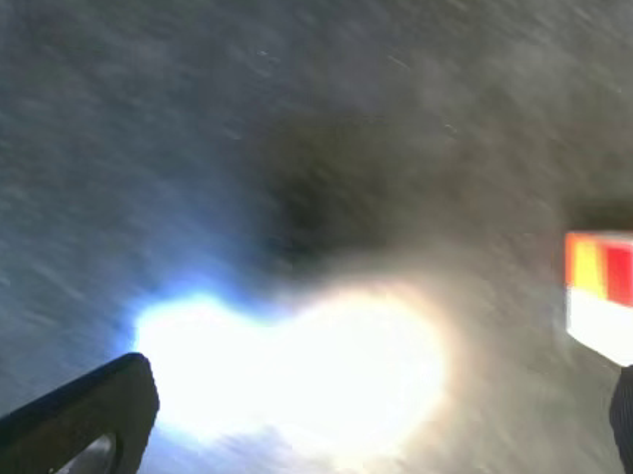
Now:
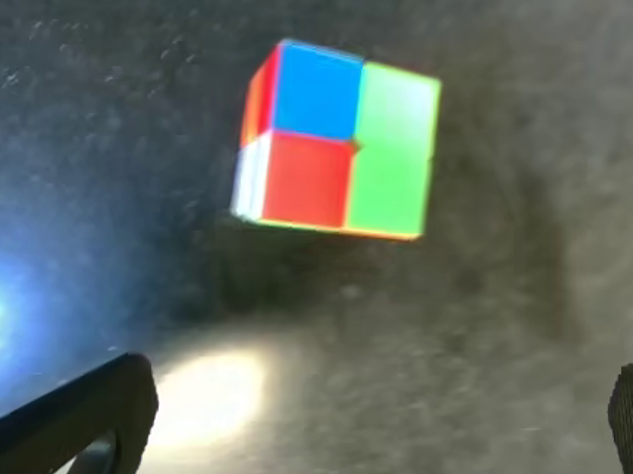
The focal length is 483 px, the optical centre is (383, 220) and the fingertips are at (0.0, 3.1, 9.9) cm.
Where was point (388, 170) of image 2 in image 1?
out of view
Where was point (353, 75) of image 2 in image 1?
out of view
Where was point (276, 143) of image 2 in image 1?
out of view
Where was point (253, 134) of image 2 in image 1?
[594, 290]
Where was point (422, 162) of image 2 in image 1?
out of view
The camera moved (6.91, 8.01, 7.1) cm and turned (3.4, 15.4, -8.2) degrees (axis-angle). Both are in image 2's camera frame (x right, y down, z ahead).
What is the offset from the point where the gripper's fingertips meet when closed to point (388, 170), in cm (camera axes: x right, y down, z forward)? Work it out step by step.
In image 1: out of view, so can't triangulate
Depth by eye ≈ 14.0 cm
Right of the camera = (x - centre x) * depth / focal length = (388 - 383) * 14.0 / 483 = 0.1 cm
Down from the camera = (y - centre y) * depth / focal length = (170 - 220) * 14.0 / 483 = -1.4 cm
Offset = (right, down, depth) - fingertips = (0.1, -1.4, 14.0) - (0.0, 3.1, 9.9) = (0.1, -4.5, 4.1) cm
Between the fingers? no
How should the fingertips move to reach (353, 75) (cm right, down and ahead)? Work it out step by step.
In image 1: out of view, so can't triangulate
Depth by eye ≈ 13.6 cm
Right of the camera = (x - centre x) * depth / focal length = (353 - 383) * 13.6 / 483 = -0.8 cm
Down from the camera = (y - centre y) * depth / focal length = (75 - 220) * 13.6 / 483 = -4.1 cm
Offset = (right, down, depth) - fingertips = (-0.8, -4.1, 13.6) - (0.0, 3.1, 9.9) = (-0.8, -7.2, 3.7) cm
Between the fingers? no
